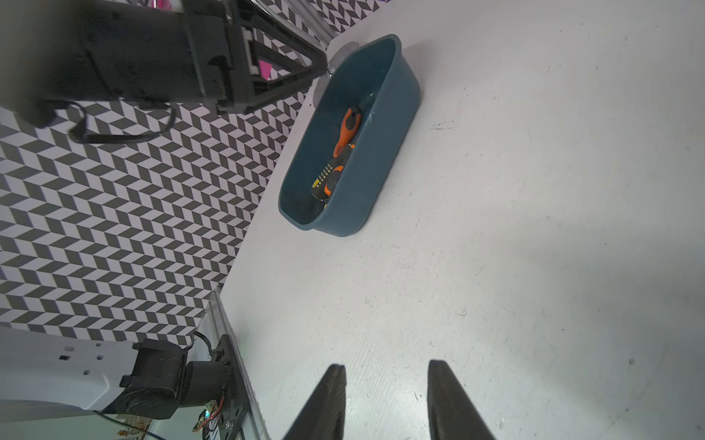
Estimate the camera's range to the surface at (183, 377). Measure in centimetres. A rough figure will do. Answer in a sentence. The camera is separated from the surface at (183, 377) by 36 centimetres.
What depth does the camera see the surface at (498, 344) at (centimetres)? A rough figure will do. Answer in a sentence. From where the picture was taken, the surface at (498, 344) is about 17 centimetres away.
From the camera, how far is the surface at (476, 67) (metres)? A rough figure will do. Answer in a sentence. The surface at (476, 67) has a depth from the camera of 0.27 metres.
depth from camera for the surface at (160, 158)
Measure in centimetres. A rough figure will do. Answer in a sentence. The estimated depth of the surface at (160, 158) from the camera is 50 centimetres.
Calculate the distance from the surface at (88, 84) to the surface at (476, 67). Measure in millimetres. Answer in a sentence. The estimated distance from the surface at (476, 67) to the surface at (88, 84) is 328 millimetres.
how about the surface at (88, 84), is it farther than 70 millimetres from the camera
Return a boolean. True
